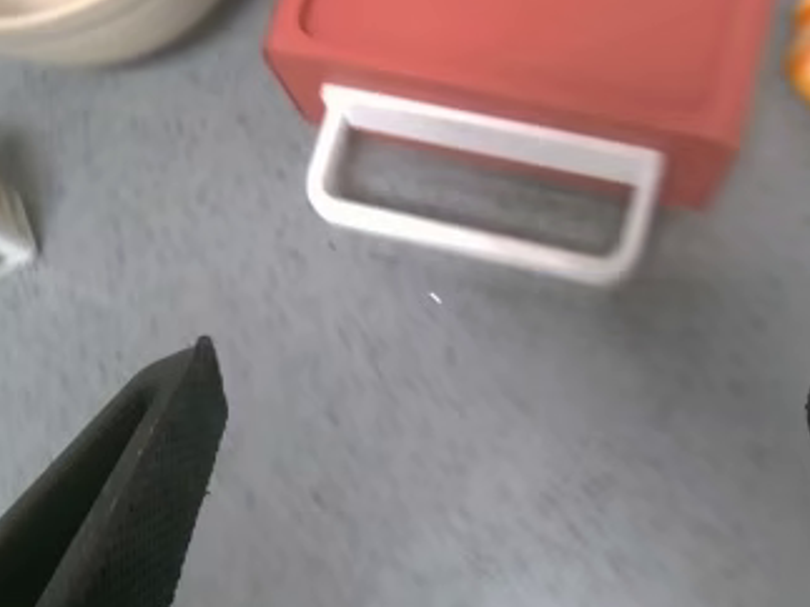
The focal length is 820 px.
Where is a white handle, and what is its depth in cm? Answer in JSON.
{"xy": [550, 149], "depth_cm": 34.6}
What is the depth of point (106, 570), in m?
0.084
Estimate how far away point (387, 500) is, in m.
0.386
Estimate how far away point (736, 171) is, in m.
0.385
